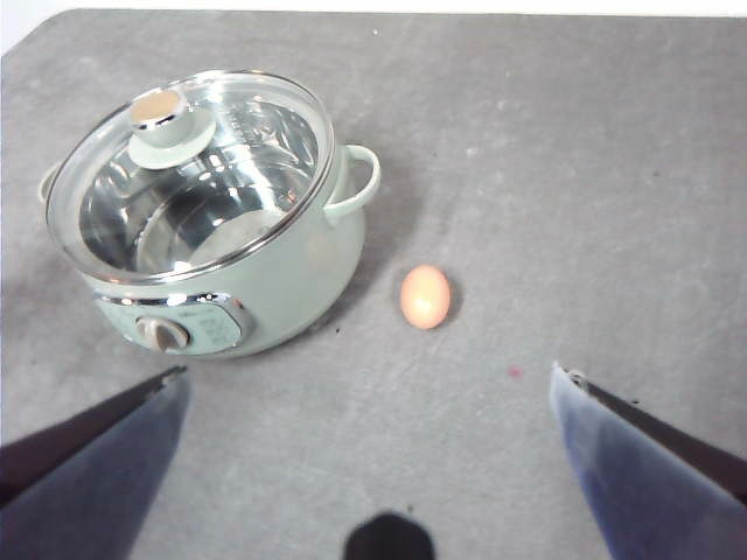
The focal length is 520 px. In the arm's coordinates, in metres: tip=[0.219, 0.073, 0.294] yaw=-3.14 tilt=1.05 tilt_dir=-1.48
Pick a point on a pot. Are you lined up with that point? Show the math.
Pot: pixel (210, 210)
Spot straight below the gripper: below the picture
Gap right in the picture ≈ -0.204 m
Gap up in the picture ≈ 0.311 m
Picture right, in the arm's axes = (cos(yaw), sin(yaw)) = (cos(-3.14), sin(-3.14)) = (-1.000, -0.002)
Picture up, in the arm's axes = (-sin(yaw), cos(yaw)) = (0.002, -1.000)
Move = gap right × picture right + gap up × picture up = -0.204 × (-1.000, -0.002) + 0.311 × (0.002, -1.000) = (0.205, -0.311) m
Goal = tip + move = (0.219, 0.073) + (0.205, -0.311) = (0.424, -0.238) m
Length of the move = √(0.205² + (-0.311)²) = 0.372 m
Lined up (within 0.02 m)? 0.372 ≥ 0.02, so no
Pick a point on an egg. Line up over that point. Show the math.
Egg: pixel (426, 296)
Spot straight below the gripper: below the picture
Gap right in the picture ≈ 0.004 m
Gap up in the picture ≈ 0.196 m
Picture right, in the arm's axes = (cos(yaw), sin(yaw)) = (cos(-3.14), sin(-3.14)) = (-1.000, -0.002)
Picture up, in the arm's axes = (-sin(yaw), cos(yaw)) = (0.002, -1.000)
Move = gap right × picture right + gap up × picture up = 0.004 × (-1.000, -0.002) + 0.196 × (0.002, -1.000) = (-0.004, -0.196) m
Goal = tip + move = (0.219, 0.073) + (-0.004, -0.196) = (0.215, -0.123) m
Length of the move = √((-0.004)² + (-0.196)²) = 0.196 m
Lined up to begin with (within 0.02 m)? 0.196 ≥ 0.02, so no
